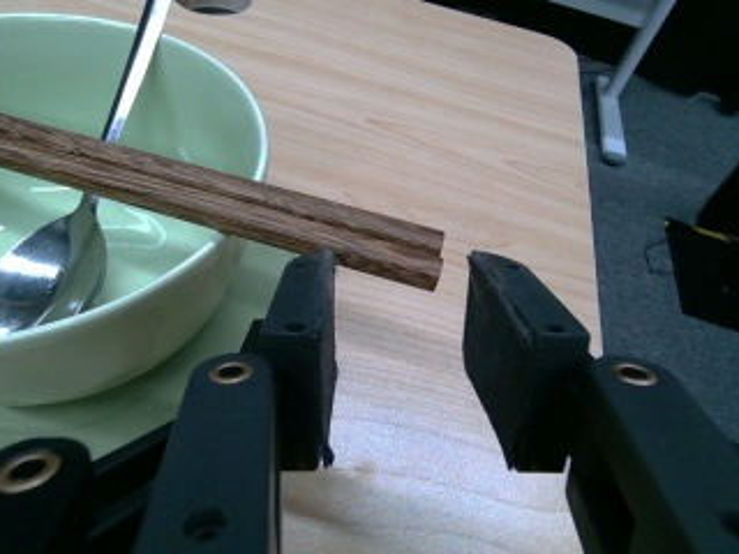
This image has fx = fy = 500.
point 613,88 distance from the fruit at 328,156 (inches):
Not in the image.
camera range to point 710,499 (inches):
2
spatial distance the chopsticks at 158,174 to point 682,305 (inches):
49
